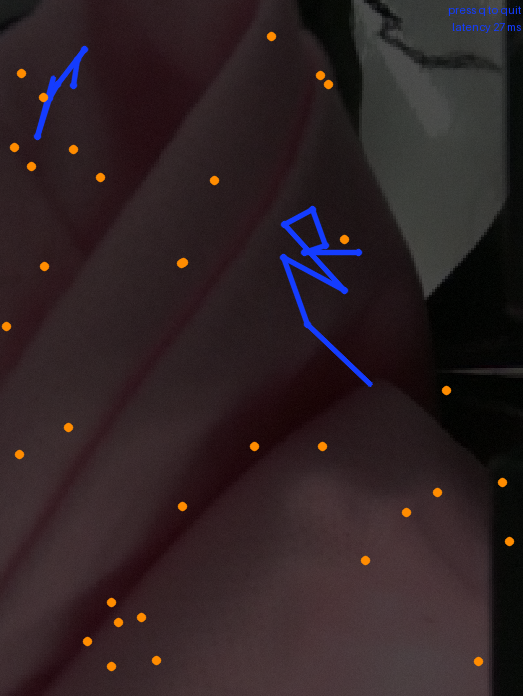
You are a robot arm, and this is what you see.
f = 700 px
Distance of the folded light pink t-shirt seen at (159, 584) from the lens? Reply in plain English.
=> The folded light pink t-shirt seen at (159, 584) lies at roughly 8.4 cm from the camera.
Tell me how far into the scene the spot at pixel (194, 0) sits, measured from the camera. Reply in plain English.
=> From the lens, the spot at pixel (194, 0) is about 8.9 cm away.
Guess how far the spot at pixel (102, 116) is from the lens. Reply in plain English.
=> The distance from the camera to the spot at pixel (102, 116) comes out to 9.1 cm.
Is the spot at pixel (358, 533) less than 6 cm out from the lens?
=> no
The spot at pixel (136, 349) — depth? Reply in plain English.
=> From the lens, the spot at pixel (136, 349) is about 7.9 cm away.
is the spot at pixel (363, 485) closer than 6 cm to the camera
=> no
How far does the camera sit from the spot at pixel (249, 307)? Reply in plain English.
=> The range from the camera to the spot at pixel (249, 307) is 8.3 cm.
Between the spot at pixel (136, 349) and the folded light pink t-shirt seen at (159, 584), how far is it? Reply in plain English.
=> The distance from the folded light pink t-shirt seen at (159, 584) to the spot at pixel (136, 349) is 2.9 cm.
